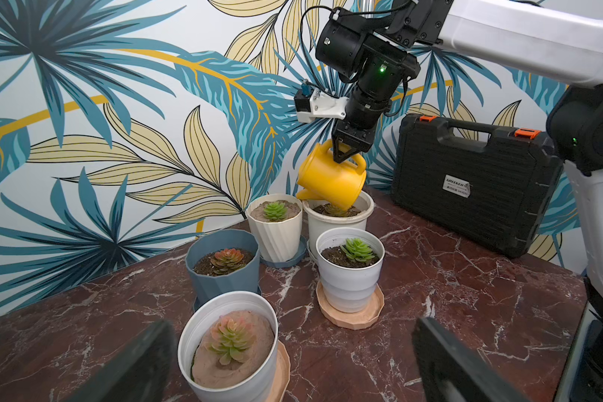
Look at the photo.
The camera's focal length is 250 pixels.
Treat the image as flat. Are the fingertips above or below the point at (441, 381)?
The fingertips appear above the point at (441, 381) in the image.

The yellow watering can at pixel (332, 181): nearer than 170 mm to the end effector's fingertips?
no

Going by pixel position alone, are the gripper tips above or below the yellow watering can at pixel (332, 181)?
The gripper tips appear below the yellow watering can at pixel (332, 181) in the image.

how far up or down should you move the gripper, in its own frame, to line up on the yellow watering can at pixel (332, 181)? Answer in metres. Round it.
The up/down offset of the yellow watering can at pixel (332, 181) from the tool axis, in gripper coordinates, is 0.13 m down.

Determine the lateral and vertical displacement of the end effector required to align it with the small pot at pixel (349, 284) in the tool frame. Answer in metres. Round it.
The sideways and vertical offset from the gripper's axis to the small pot at pixel (349, 284) is 0.10 m to the right and 0.26 m down.

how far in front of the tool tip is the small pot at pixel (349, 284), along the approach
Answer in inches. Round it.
Along the gripper's pointing direction, the small pot at pixel (349, 284) lies ahead of the fingertips by 10 in.

